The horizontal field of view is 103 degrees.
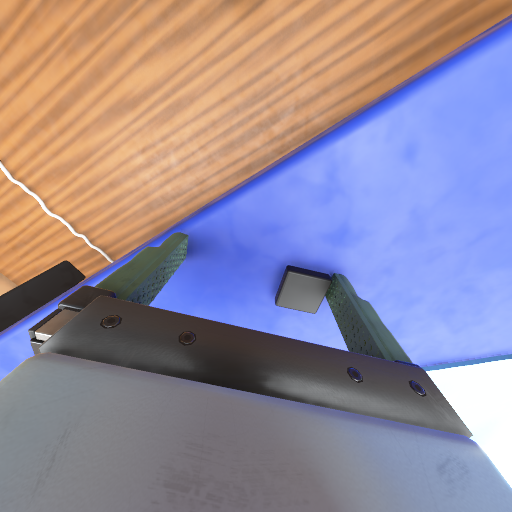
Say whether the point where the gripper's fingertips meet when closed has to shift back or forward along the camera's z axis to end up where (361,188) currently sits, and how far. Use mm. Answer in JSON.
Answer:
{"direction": "back", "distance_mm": 27}

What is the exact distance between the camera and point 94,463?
0.103 ft

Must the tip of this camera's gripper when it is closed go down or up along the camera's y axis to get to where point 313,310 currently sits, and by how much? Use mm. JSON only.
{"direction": "down", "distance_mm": 37}

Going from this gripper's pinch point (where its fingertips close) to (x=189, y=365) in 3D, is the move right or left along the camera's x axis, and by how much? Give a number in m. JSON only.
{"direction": "left", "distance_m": 0.020}

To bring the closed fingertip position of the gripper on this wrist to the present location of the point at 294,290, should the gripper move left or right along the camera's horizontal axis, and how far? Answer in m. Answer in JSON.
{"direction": "right", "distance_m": 0.026}

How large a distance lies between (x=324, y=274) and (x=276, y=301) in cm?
4.2

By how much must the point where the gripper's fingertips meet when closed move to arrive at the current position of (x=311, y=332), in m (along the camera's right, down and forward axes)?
(0.048, 0.064, 0.033)

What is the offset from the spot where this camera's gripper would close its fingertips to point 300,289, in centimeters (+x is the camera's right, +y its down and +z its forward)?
(3.0, 1.8, -0.2)

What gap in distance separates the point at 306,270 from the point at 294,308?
0.109 feet

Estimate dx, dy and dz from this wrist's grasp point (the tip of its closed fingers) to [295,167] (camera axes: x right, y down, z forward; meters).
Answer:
(0.021, -0.061, -0.031)

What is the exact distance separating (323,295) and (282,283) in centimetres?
3.3

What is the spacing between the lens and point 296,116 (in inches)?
29.42

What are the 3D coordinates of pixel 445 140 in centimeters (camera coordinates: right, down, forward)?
(10.6, -6.5, 11.2)

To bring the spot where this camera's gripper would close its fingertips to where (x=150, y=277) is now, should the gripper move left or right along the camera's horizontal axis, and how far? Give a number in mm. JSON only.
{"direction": "left", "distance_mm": 54}

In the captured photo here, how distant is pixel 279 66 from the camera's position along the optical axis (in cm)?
68.4

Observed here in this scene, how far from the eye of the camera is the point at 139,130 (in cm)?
78.5

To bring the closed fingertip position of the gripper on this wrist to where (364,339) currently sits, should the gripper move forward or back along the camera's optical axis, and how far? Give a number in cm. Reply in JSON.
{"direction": "back", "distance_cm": 5.0}

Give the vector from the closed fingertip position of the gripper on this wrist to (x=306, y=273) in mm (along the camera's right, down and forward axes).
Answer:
(34, 6, -6)

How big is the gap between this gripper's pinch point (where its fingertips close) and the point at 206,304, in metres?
0.062

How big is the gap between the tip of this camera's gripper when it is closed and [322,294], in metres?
0.052
